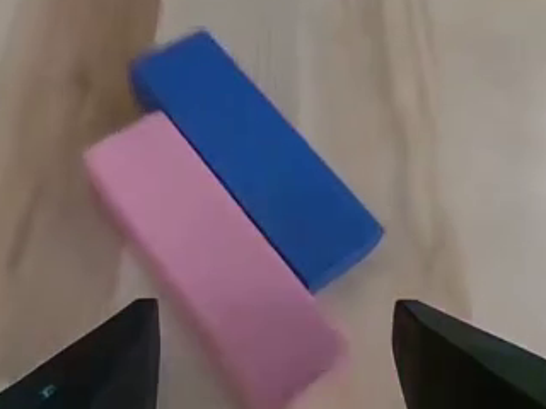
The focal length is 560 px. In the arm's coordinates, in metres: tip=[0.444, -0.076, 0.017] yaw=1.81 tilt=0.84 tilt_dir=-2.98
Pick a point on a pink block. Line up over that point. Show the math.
Pink block: pixel (212, 290)
Spot straight below the gripper: (285, 335)
Error right in the image ≈ -0.016 m
Error up in the image ≈ 0.010 m
Image right, in the arm's axes = (cos(yaw), sin(yaw)) = (cos(1.81), sin(1.81)) = (-0.237, 0.972)
Image up, in the arm's axes = (-sin(yaw), cos(yaw)) = (-0.972, -0.237)
Move = error right × image right + error up × image up = -0.016 × (-0.237, 0.972) + 0.010 × (-0.972, -0.237) = (-0.006, -0.018) m
Target = tip + move = (0.444, -0.076) + (-0.006, -0.018) = (0.438, -0.094) m
Distance to move = √((-0.006)² + (-0.018)²) = 0.019 m
Lined up already (within 0.02 m)? 0.019 < 0.02, so yes
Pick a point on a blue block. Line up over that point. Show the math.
Blue block: pixel (258, 184)
Spot straight below the gripper: (285, 335)
Error right in the image ≈ -0.006 m
Error up in the image ≈ 0.036 m
Image right, in the arm's axes = (cos(yaw), sin(yaw)) = (cos(1.81), sin(1.81)) = (-0.237, 0.972)
Image up, in the arm's axes = (-sin(yaw), cos(yaw)) = (-0.972, -0.237)
Move = error right × image right + error up × image up = -0.006 × (-0.237, 0.972) + 0.036 × (-0.972, -0.237) = (-0.034, -0.014) m
Target = tip + move = (0.444, -0.076) + (-0.034, -0.014) = (0.410, -0.090) m
Distance to move = √((-0.034)² + (-0.014)²) = 0.037 m
Lined up already (within 0.02 m)? 0.037 ≥ 0.02, so no
